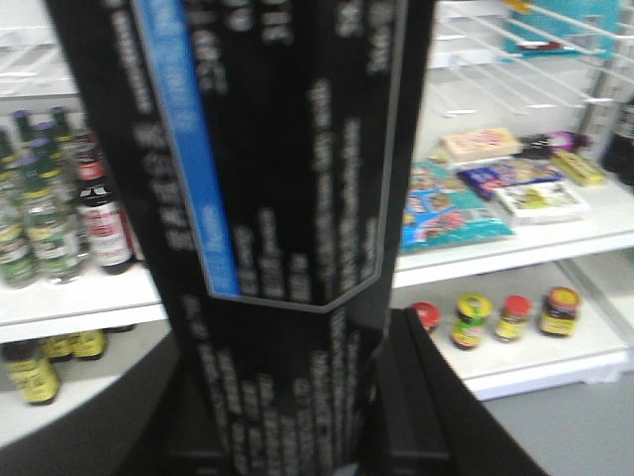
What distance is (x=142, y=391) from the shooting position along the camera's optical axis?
0.075 m

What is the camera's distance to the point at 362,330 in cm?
7.1

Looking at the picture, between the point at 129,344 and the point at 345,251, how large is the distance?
1090 millimetres

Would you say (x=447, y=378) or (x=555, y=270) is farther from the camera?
(x=555, y=270)

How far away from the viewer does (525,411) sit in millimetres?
1114

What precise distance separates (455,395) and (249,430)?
0.034m

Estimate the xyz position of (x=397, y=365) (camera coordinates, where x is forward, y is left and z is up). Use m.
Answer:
(0.088, -0.016, -0.026)

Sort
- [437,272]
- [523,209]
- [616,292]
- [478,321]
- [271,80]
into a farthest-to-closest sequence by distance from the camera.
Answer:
[616,292] > [478,321] > [523,209] > [437,272] > [271,80]

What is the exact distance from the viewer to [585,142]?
1162mm

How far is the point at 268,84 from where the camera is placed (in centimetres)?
4.9

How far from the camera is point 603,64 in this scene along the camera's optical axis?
1108 mm

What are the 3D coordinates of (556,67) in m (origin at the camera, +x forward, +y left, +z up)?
(1.074, -0.540, 0.327)

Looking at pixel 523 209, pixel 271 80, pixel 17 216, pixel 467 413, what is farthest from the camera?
pixel 523 209

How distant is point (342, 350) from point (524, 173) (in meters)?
1.082

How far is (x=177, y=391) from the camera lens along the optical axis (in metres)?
0.081

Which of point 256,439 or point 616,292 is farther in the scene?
point 616,292

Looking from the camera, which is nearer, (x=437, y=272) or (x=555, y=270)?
(x=437, y=272)

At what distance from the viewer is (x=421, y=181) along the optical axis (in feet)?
3.052

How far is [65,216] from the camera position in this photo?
743mm

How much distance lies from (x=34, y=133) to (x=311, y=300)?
802mm

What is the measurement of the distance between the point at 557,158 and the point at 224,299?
123.1 cm

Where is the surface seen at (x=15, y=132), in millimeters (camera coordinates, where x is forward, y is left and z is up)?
(787, 468, 137)

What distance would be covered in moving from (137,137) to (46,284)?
843 mm
